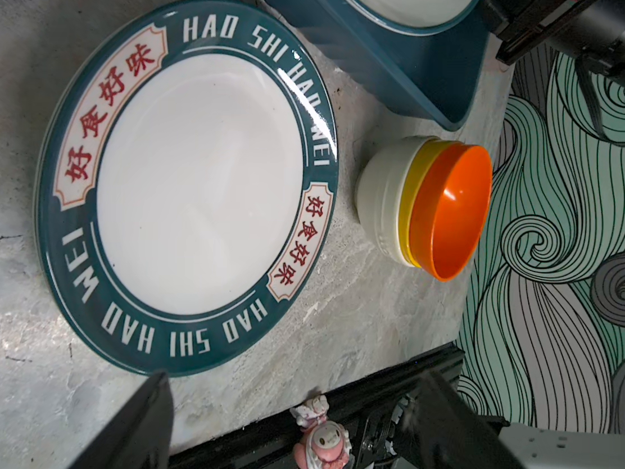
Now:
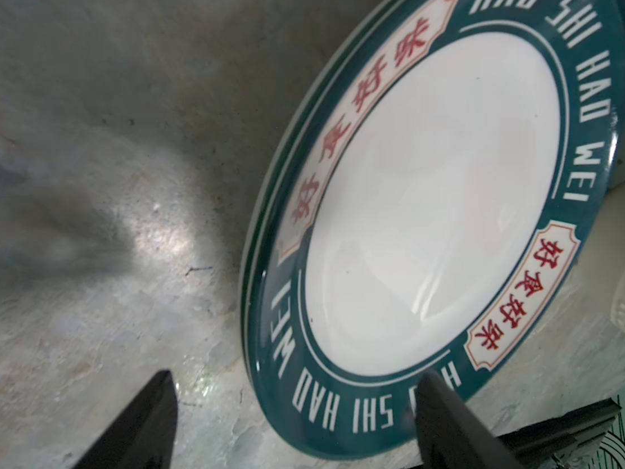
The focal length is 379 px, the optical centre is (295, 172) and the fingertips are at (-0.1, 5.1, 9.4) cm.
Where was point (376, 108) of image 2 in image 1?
[129, 105]
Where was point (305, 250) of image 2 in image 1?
[92, 207]
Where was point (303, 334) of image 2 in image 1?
[106, 275]
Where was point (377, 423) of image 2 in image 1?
[194, 350]
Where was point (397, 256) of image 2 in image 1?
[188, 220]
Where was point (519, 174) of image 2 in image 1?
[274, 151]
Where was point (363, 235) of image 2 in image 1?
[149, 200]
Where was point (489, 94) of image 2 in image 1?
[228, 94]
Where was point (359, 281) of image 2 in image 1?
[155, 236]
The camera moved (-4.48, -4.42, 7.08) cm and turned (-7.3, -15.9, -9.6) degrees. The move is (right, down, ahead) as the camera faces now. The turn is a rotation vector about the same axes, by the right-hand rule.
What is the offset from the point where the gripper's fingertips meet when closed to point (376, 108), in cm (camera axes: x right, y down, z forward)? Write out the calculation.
Match in image 1: (129, 105)
Lens distortion: small
With the camera's turn undone = (129, 105) rotated by (7.3, 15.9, 9.6) degrees = (256, 43)
Disparity in x = 256 - 376 = -120 px
Pixels from centre = 256 - 295 = -39 px
Depth = (focal length * move right - pixels from centre * move ahead) / disparity = (379 * (-4.48) - (-39) * 7.08) / (-120) = (-1697.92 - (-276.12)) / (-120) = -1421.8 / (-120) = 11.8 cm
Right of the camera: about 2.5 cm
Down from the camera: about -1.8 cm
Offset = (right, down, depth) - fingertips = (2.5, -1.8, 11.8) - (-0.1, 5.1, 9.4) = (2.6, -6.9, 2.4) cm
Between the fingers? no
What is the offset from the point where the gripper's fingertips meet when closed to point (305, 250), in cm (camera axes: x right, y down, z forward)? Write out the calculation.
Match in image 1: (92, 207)
Lens distortion: small
With the camera's turn undone = (92, 207) rotated by (7.3, 15.9, 9.6) degrees = (213, 135)
Disparity in y = 135 - 250 = -115 px
Pixels from centre = 135 - 172 = -37 px
Depth = (focal length * move down - pixels from centre * move ahead) / disparity = (379 * (-4.42) - (-37) * 7.08) / (-115) = (-1675.18 - (-261.96)) / (-115) = -1413.22 / (-115) = 12.3 cm
Right of the camera = (x - centre x) * depth / focal length = (305 - 295) * 12.3 / 379 = 0.3 cm
Down from the camera = (y - centre y) * depth / focal length = (250 - 172) * 12.3 / 379 = 2.5 cm
Offset = (right, down, depth) - fingertips = (0.3, 2.5, 12.3) - (-0.1, 5.1, 9.4) = (0.4, -2.6, 2.9) cm
Between the fingers? no
